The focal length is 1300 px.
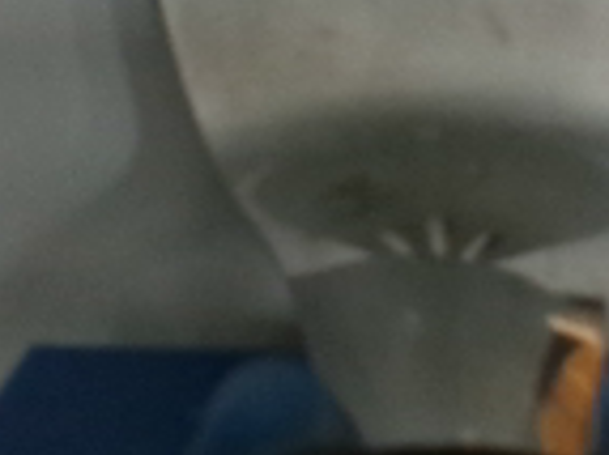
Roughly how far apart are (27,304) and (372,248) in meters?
0.028

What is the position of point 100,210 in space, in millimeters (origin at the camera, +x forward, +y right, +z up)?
(93, -15, 1)

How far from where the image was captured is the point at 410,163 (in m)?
0.082

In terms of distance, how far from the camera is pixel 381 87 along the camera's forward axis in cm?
8.4

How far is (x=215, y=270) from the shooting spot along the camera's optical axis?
0.302 feet

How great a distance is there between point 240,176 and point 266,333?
15 millimetres

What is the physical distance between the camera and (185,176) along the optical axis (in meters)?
0.092

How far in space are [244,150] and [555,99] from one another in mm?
21

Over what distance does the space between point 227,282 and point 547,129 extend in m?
0.025

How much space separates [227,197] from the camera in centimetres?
9.2

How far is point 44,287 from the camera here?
9.2 cm

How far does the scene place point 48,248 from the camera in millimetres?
93

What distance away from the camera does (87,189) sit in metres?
0.093

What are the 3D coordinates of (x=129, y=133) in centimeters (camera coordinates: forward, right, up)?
(9.3, -1.2, 0.7)

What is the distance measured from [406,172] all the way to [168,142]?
2.0cm

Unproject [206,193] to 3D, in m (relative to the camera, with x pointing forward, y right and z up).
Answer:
(0.092, -0.007, 0.002)

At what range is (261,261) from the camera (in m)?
0.092
